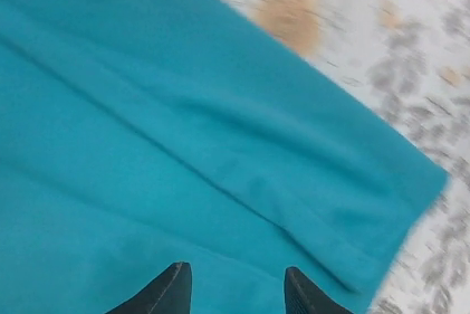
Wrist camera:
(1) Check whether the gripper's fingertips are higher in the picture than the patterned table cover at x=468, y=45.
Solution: No.
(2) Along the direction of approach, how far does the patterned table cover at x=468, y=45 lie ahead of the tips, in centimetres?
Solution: Along the tool axis, the patterned table cover at x=468, y=45 sits beyond the tool tip by 23.1 centimetres.
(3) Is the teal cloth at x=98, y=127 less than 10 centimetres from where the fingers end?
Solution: no
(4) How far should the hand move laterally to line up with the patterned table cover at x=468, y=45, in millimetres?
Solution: Centering the tool tip on the patterned table cover at x=468, y=45 calls for a sideways translation of 174 millimetres to the right.
